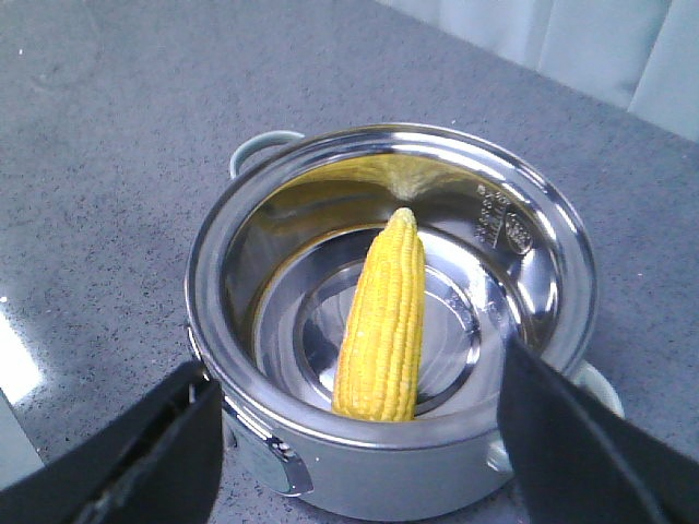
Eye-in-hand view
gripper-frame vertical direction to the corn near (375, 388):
Down
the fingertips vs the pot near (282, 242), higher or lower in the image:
Lower
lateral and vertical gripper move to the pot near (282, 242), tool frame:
Left: 5.3 cm, then down: 6.6 cm
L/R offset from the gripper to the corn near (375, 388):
Right: 1.3 cm
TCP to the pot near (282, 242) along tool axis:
28.1 cm
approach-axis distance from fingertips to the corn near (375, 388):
16.4 cm
